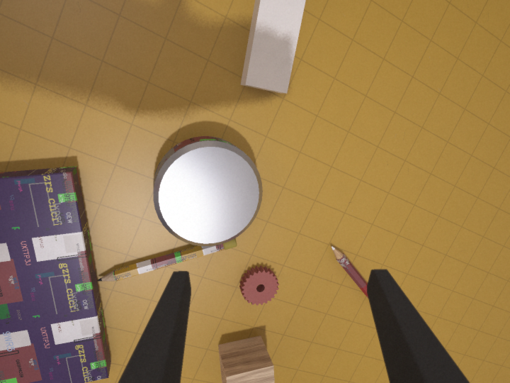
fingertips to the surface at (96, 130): 0.214 meters
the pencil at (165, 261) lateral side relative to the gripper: left
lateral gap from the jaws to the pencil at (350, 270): 0.088 meters right
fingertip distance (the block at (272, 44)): 0.208 meters
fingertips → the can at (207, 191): 0.159 meters
